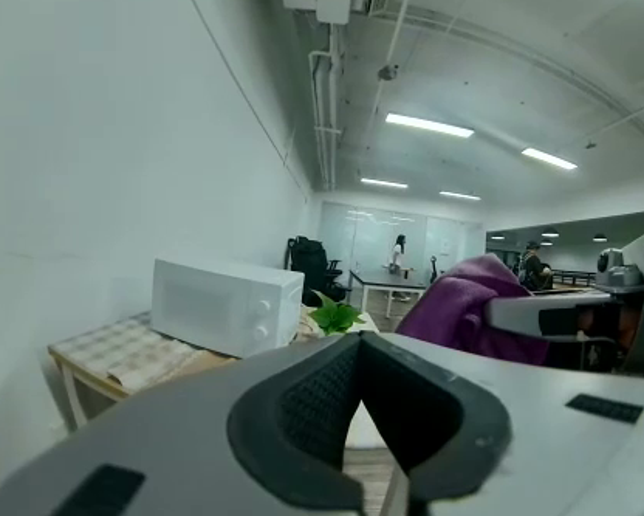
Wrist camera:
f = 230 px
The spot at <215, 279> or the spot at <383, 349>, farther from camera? the spot at <215, 279>
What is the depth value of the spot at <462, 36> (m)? about 1.38 metres
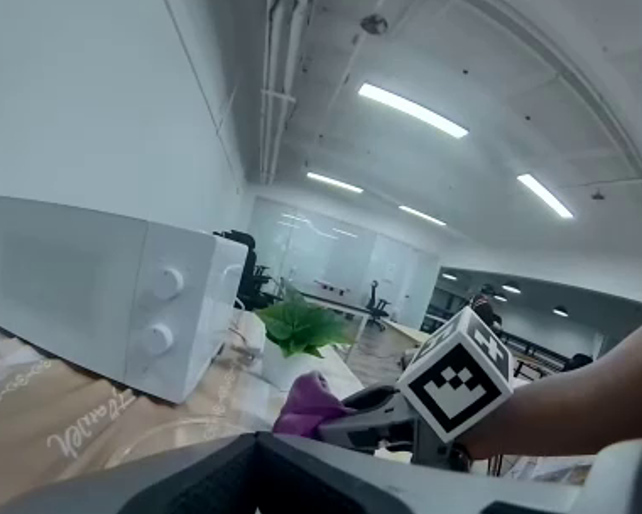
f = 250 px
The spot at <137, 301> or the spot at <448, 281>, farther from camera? the spot at <448, 281>
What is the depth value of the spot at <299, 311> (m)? about 0.46 metres
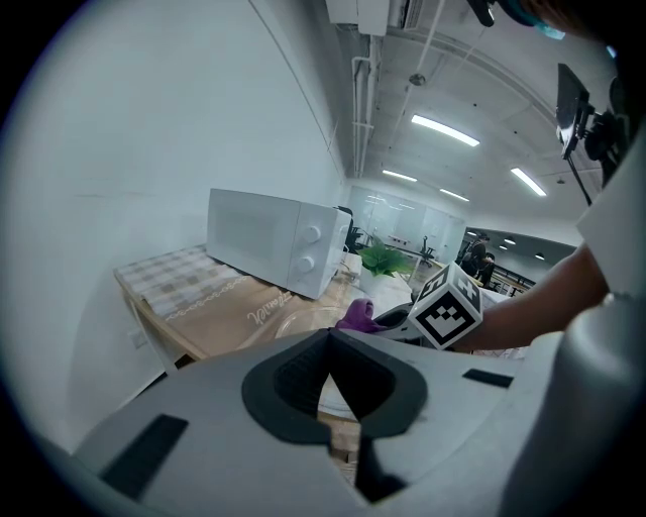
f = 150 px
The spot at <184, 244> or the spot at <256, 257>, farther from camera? the spot at <184, 244>
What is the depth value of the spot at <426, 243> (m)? about 4.87 metres
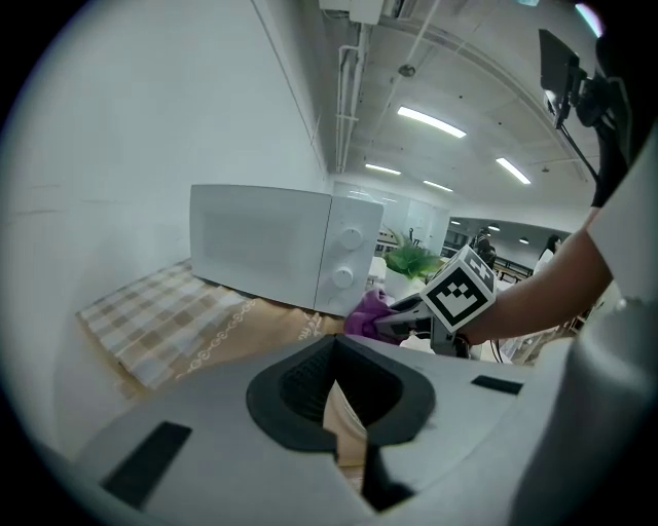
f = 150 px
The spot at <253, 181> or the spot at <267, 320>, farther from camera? the spot at <253, 181>
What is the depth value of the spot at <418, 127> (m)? about 2.71 metres
